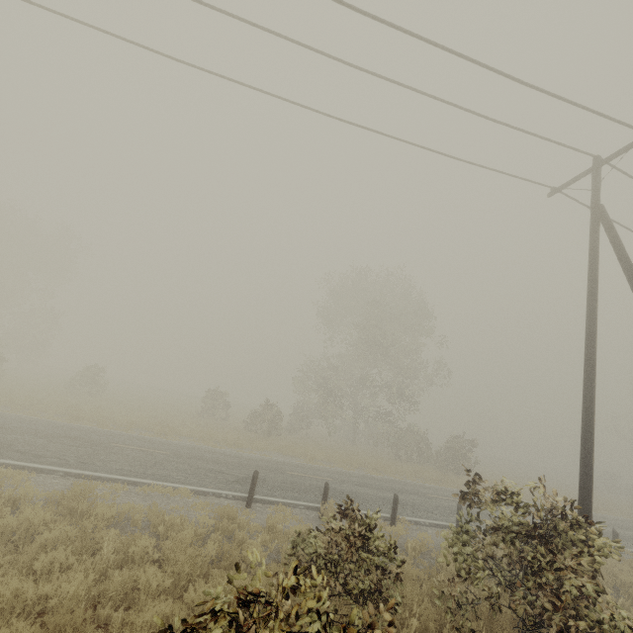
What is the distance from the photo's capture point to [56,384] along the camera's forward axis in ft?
100.0

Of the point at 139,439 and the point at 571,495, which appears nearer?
the point at 139,439

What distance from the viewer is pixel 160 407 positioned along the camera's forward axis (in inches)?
1136

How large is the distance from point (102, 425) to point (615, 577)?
74.0ft

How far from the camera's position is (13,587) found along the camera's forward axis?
4.20m

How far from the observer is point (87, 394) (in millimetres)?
27531

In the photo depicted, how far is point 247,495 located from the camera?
10.6 metres

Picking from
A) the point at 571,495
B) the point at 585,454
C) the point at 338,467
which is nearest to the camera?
the point at 585,454

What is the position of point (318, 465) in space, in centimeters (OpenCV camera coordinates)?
(15, 913, 1941)

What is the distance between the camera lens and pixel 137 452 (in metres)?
12.5

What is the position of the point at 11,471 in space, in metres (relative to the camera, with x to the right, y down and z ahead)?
(-8.15, 4.13, 8.45)

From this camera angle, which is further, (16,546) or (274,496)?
(274,496)

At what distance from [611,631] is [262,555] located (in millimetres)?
6004

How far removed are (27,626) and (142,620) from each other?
140 cm

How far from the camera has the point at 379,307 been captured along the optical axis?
28469 millimetres

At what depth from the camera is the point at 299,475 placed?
14.4 metres

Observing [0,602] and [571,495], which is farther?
[571,495]

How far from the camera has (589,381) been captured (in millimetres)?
8141

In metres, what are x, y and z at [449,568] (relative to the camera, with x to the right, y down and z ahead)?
(3.58, 6.78, 8.52)

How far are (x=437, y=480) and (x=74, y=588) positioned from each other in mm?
22299

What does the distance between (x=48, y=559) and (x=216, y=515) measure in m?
4.35

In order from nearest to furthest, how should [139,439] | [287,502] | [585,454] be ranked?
[585,454]
[287,502]
[139,439]
